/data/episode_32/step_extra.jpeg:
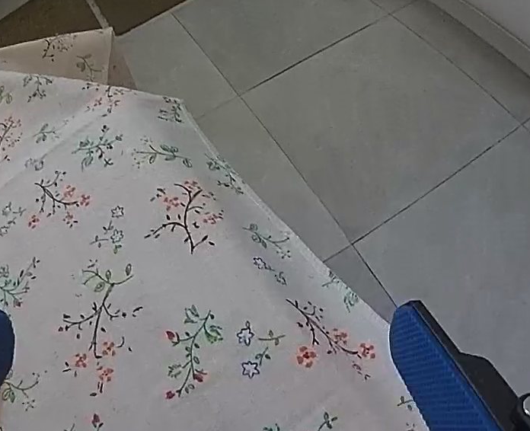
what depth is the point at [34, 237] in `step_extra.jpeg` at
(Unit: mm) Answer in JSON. {"result_mm": 309}
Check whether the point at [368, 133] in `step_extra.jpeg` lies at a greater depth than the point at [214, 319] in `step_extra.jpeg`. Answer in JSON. {"result": true}
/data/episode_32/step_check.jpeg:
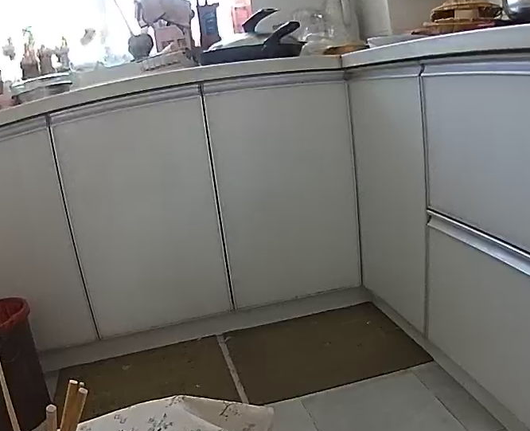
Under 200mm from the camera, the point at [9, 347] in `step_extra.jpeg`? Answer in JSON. {"result": true}
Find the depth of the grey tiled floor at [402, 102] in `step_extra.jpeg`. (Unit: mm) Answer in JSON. {"result_mm": 622}
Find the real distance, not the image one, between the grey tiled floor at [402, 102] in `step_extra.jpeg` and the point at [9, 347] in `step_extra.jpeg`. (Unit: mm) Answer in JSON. {"result_mm": 610}
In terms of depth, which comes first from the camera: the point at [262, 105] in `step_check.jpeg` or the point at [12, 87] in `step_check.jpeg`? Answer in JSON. {"result": "point at [262, 105] in `step_check.jpeg`"}
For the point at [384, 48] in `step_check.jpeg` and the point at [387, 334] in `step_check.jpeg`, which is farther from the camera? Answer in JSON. {"result": "point at [387, 334] in `step_check.jpeg`"}
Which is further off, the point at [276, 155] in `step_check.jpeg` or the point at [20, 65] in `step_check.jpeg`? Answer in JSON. {"result": "point at [20, 65] in `step_check.jpeg`"}
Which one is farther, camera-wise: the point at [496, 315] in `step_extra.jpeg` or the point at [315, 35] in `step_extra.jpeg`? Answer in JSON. {"result": "point at [315, 35] in `step_extra.jpeg`"}
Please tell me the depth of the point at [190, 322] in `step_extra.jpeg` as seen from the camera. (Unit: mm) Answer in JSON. {"result_mm": 255}
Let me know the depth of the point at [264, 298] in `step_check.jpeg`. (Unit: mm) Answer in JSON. {"result_mm": 1423}
